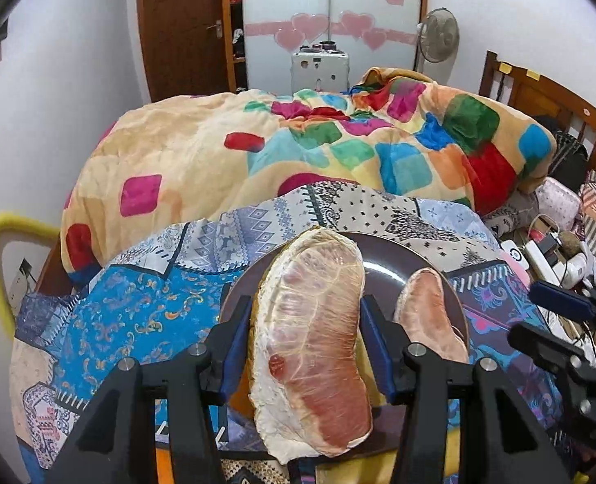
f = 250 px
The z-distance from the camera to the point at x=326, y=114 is 71 centimetres.
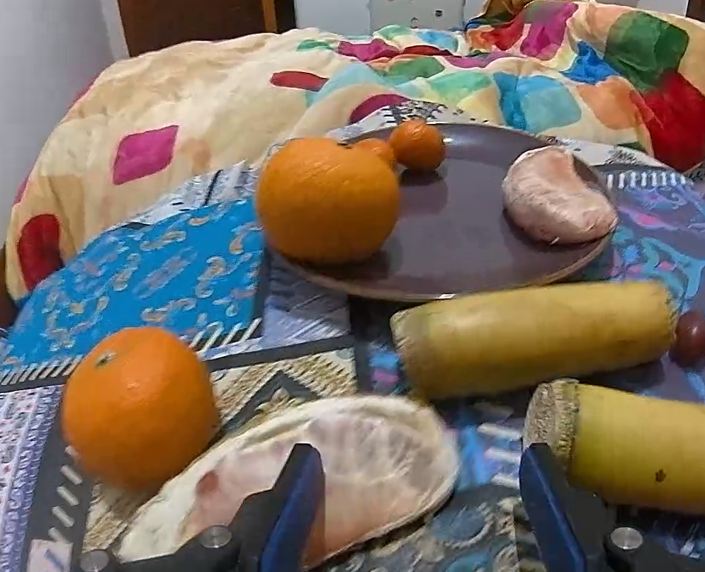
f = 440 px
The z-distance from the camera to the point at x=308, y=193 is 17 centimetres.
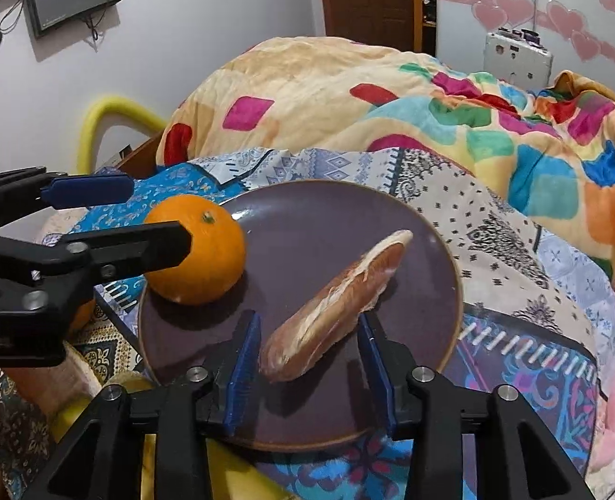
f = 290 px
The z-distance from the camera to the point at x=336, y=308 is 12 centimetres.
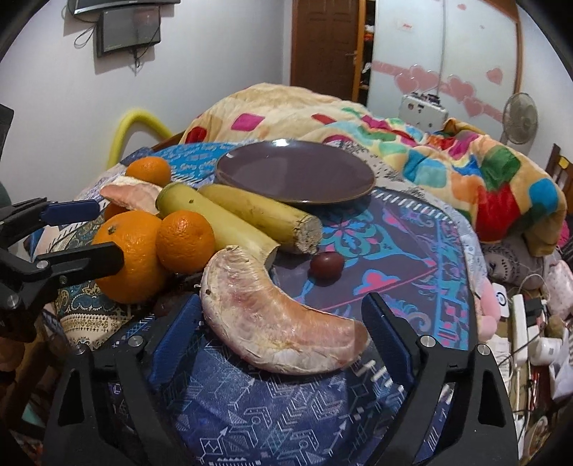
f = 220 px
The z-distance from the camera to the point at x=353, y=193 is 21 centimetres.
